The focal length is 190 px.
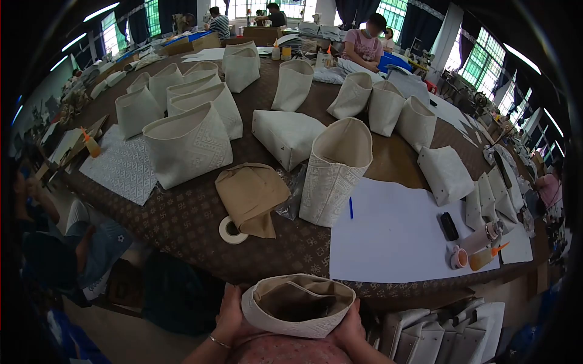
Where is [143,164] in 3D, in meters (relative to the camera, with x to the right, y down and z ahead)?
(-0.556, -0.075, 0.525)

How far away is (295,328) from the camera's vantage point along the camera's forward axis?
0.30 metres

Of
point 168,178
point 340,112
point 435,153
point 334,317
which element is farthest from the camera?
point 340,112

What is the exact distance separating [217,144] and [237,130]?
162mm

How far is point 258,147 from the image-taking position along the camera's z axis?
0.61m

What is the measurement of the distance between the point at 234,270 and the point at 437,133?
4.170 ft

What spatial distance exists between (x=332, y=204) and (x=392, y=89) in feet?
2.33

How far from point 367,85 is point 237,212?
798mm

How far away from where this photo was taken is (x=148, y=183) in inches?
18.98

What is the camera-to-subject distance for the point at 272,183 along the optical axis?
0.47 m

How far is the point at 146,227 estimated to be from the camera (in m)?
0.41

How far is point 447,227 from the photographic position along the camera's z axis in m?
0.49

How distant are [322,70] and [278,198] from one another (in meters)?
1.02

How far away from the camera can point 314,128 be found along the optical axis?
56.5 centimetres

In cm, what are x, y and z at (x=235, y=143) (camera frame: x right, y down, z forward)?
(-20.8, -14.8, 63.3)

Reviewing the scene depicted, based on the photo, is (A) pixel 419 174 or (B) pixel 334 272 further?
(A) pixel 419 174

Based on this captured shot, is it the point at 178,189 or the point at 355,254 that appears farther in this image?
the point at 178,189

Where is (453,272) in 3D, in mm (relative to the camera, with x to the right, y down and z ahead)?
(539, 296, 403)

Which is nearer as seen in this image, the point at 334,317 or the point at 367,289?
the point at 334,317

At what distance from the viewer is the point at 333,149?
1.868 ft

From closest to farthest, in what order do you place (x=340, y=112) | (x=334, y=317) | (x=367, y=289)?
1. (x=334, y=317)
2. (x=367, y=289)
3. (x=340, y=112)

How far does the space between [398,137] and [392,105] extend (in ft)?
0.55

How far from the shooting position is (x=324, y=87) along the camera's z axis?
39.01 inches
